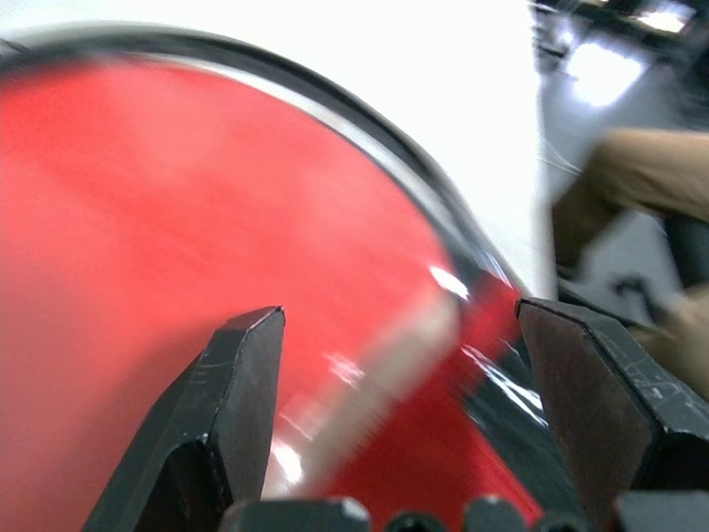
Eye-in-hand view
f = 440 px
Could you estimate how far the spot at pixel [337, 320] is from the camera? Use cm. The camera is 12.5 cm from the spot at pixel [337, 320].
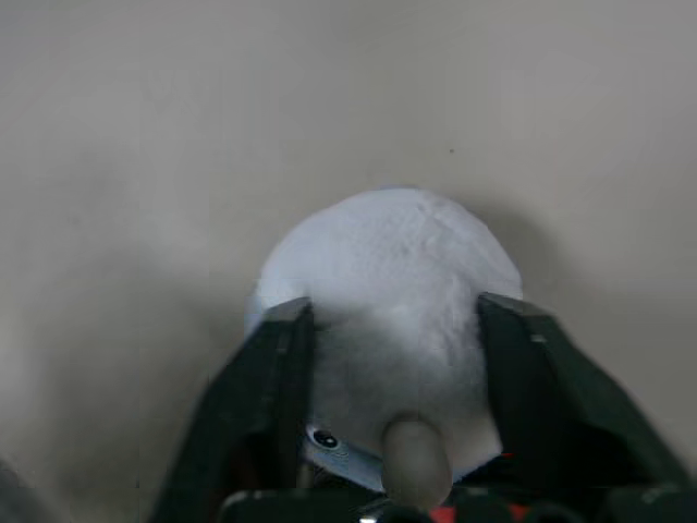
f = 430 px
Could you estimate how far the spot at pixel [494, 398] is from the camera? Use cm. The camera is 8.5 cm from the spot at pixel [494, 398].
